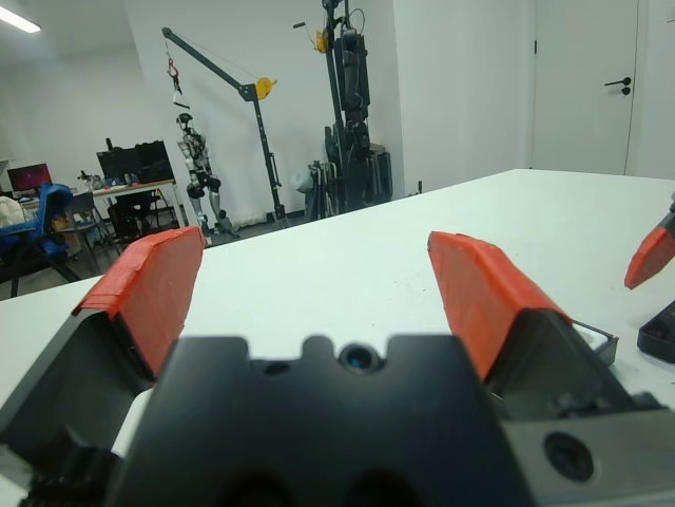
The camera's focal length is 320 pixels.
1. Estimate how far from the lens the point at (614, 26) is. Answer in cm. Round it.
169
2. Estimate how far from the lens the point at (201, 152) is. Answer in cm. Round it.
282
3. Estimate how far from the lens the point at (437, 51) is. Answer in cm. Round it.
214
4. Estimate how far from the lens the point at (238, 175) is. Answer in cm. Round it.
308
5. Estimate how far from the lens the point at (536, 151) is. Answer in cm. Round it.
237
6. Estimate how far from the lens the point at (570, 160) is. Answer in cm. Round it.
216
